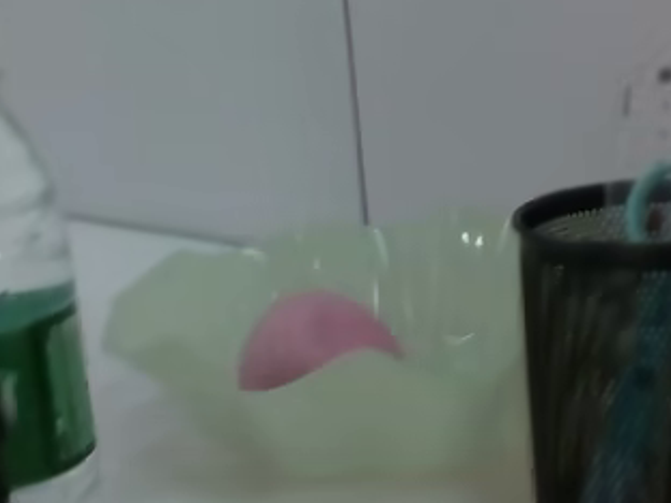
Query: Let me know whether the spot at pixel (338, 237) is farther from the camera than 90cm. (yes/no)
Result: No
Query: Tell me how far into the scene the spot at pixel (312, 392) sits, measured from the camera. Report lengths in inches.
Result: Approx. 16.7in
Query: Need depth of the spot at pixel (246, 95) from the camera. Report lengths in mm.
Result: Approx. 788mm
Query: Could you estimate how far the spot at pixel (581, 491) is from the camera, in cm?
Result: Approx. 38.8cm
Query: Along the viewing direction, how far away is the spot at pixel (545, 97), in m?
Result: Approx. 0.631m
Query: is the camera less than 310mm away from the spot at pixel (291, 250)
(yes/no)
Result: No
